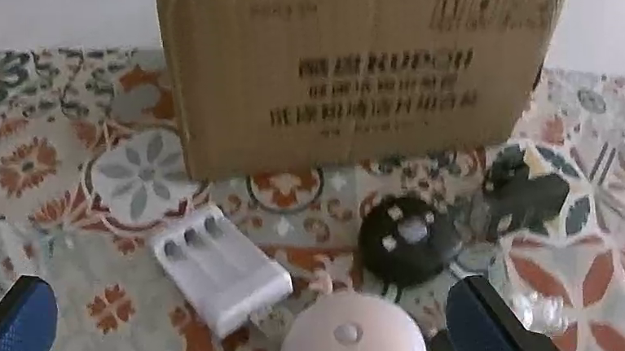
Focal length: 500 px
- grip width for the white battery holder at x=213, y=262 (centimetres): 4.8
- real distance the cardboard box at x=336, y=19 to the white battery holder at x=213, y=262 (centimetres): 14.4
- lens-to-white battery holder at x=213, y=262 distance (centimetres): 27.0
- depth to the cardboard box at x=336, y=19 (centimetres): 23.9
